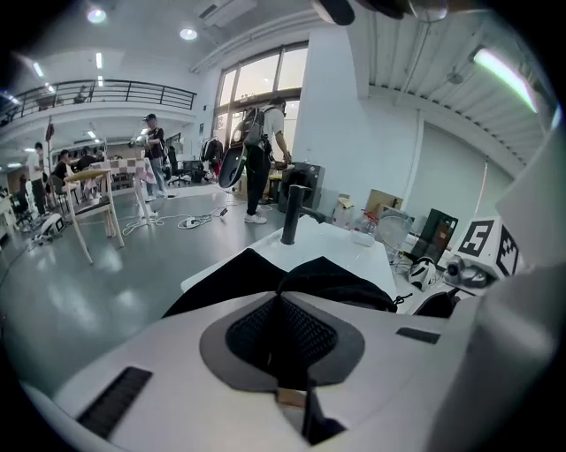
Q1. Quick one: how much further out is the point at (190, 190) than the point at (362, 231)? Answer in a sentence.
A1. My estimate is 1.04 metres.

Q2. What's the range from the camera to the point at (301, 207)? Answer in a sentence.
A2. That's 0.36 metres.

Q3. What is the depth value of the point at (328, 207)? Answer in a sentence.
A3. It's 2.53 metres away.

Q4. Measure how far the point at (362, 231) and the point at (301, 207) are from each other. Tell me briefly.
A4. Approximately 1.89 metres.

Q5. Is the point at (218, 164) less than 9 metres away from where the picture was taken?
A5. yes

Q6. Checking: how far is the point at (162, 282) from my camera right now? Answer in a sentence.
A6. I'd estimate 0.65 metres.

